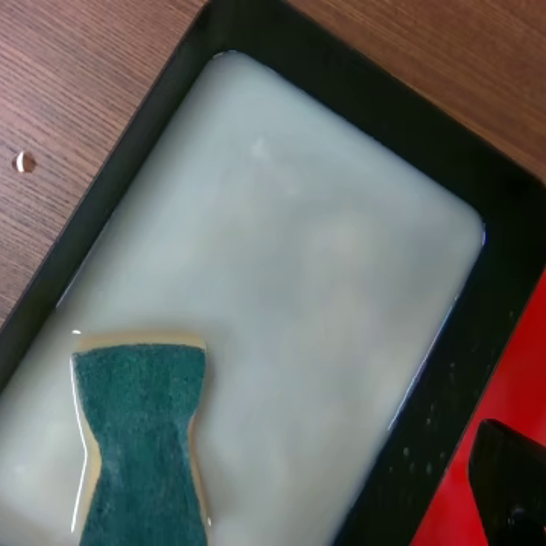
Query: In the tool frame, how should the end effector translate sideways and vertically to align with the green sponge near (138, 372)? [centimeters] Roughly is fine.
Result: left 3, down 5
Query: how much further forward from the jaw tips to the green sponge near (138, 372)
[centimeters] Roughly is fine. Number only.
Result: 9
